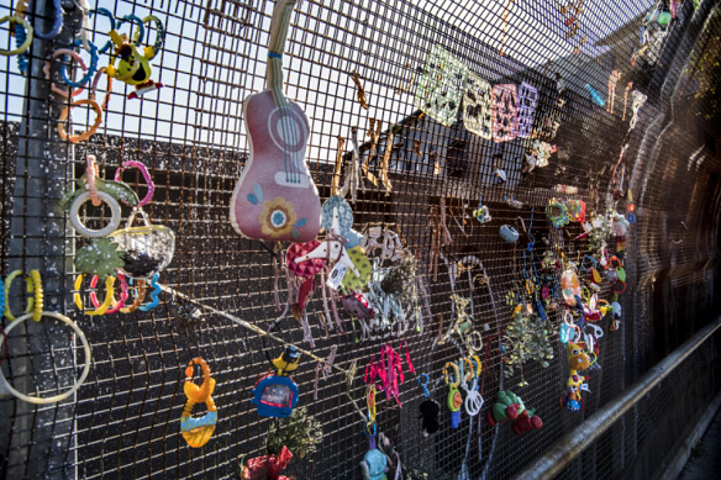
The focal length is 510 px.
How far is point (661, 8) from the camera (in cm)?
164.6
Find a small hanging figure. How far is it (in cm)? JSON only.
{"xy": [136, 59], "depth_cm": 61.9}
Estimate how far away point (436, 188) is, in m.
1.10
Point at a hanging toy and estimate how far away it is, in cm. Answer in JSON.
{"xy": [143, 238], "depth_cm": 64.3}
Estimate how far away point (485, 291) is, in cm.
135.2
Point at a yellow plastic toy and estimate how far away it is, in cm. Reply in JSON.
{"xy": [198, 396], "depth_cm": 73.5}
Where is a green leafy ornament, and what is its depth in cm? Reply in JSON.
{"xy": [526, 343], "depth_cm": 138.4}
